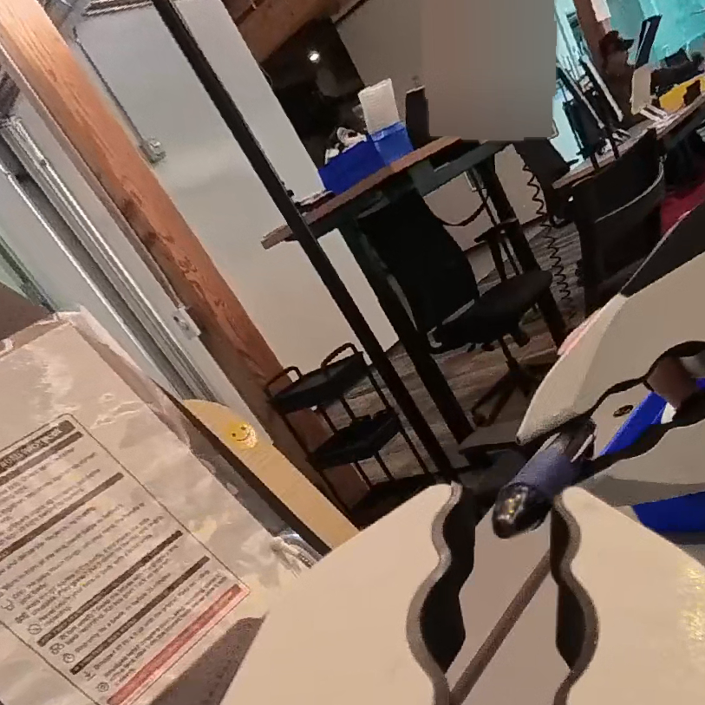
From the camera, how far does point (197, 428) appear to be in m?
0.591

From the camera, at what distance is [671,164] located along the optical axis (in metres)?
4.902

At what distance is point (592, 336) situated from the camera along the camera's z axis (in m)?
0.216

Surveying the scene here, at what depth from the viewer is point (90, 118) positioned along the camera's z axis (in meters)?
3.246

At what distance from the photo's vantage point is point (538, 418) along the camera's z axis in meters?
0.215

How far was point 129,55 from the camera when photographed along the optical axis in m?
5.889

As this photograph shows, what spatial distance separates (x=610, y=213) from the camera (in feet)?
4.200

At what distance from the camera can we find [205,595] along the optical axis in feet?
1.715
